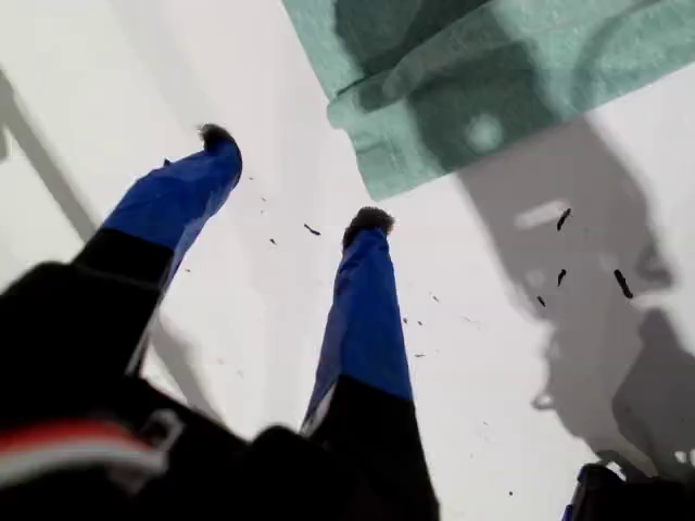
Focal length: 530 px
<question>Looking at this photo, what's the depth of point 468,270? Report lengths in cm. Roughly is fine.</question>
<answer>Somewhere near 27 centimeters.</answer>
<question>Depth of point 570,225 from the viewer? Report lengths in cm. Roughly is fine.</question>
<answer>It's about 24 centimeters away.</answer>
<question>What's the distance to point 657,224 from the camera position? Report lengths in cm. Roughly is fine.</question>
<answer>Around 22 centimeters.</answer>
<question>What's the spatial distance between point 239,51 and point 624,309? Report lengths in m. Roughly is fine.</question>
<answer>0.22 meters</answer>
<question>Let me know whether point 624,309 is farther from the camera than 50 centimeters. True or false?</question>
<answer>false</answer>
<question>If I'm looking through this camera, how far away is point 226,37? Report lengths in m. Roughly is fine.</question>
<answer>Approximately 0.26 meters.</answer>
